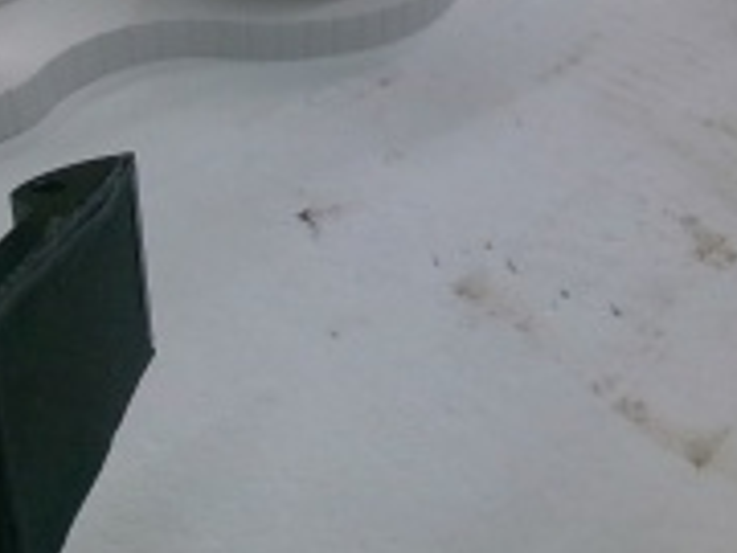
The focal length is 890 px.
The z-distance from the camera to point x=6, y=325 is 3 in.
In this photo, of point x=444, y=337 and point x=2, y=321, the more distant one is point x=444, y=337.
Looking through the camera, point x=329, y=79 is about 12 in away.
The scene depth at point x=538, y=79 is 12 in.
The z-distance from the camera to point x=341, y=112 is 12 in.
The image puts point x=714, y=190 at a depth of 11 in.
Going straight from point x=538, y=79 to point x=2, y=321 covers 11 in.
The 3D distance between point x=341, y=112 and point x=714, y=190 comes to 5 in.
